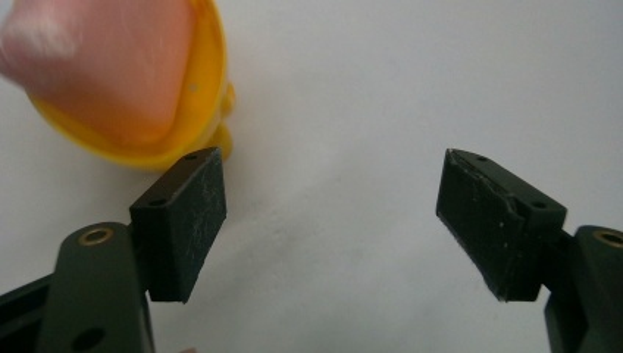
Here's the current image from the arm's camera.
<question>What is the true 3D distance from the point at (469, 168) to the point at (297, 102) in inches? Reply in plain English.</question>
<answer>The distance of the point at (469, 168) from the point at (297, 102) is about 4 inches.</answer>
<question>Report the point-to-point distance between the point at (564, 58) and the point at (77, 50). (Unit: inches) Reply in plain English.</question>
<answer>Between the point at (564, 58) and the point at (77, 50), the distance is 12 inches.</answer>
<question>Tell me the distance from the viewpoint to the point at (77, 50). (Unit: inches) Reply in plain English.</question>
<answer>The camera sees the point at (77, 50) at a depth of 4 inches.</answer>
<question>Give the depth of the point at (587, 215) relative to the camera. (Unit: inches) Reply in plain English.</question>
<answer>The point at (587, 215) appears at a camera distance of 7 inches.</answer>
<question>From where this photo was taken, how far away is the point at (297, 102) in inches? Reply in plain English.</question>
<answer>The camera's distance to the point at (297, 102) comes out to 7 inches.</answer>
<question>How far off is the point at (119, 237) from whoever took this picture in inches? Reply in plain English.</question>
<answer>From the viewpoint of this photo, the point at (119, 237) is 3 inches away.</answer>
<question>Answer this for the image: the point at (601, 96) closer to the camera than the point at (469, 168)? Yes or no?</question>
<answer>no</answer>
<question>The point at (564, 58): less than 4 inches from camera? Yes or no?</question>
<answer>no</answer>
